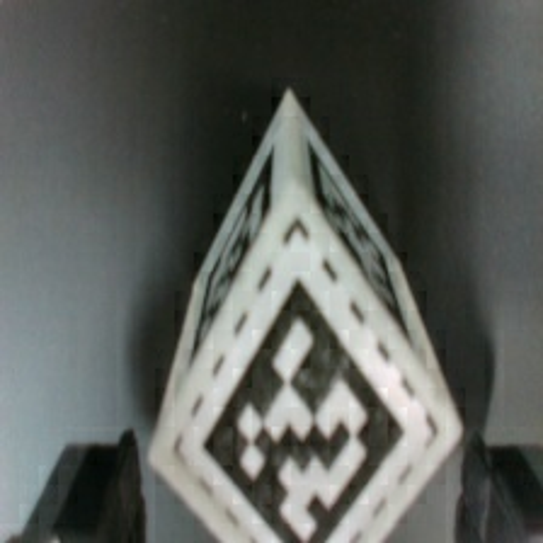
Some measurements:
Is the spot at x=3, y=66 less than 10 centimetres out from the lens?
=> Yes
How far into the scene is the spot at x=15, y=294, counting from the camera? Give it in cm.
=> Depth: 8.2 centimetres.
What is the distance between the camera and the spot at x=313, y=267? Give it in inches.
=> Its depth is about 1.8 inches.
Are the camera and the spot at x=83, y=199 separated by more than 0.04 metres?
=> Yes
